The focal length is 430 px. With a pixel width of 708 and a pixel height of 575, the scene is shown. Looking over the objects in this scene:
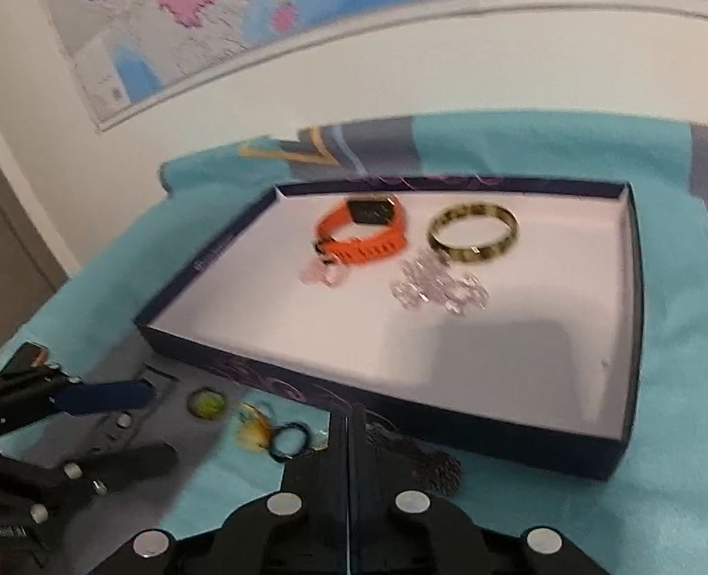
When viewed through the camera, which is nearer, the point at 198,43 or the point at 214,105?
the point at 198,43

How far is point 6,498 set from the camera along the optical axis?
0.103 meters

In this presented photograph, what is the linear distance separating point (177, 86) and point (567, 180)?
1.682 feet

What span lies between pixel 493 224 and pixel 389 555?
0.826 ft

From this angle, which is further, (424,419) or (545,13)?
(545,13)

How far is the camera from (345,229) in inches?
13.02

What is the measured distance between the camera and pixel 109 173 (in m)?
0.757

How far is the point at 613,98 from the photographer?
0.276 metres

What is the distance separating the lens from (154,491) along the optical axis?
0.620ft

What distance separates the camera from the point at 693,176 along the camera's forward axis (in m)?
0.253

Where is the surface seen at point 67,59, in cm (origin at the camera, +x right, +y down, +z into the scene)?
(-52.9, -44.2, 57.4)

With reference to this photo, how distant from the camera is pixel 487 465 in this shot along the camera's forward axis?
0.506 feet

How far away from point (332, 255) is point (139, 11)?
48.5cm

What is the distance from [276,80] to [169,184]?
0.279 m

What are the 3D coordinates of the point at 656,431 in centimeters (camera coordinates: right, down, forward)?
(12.8, 5.7, 13.6)

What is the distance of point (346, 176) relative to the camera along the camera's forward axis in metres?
0.454

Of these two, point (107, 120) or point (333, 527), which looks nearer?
point (333, 527)
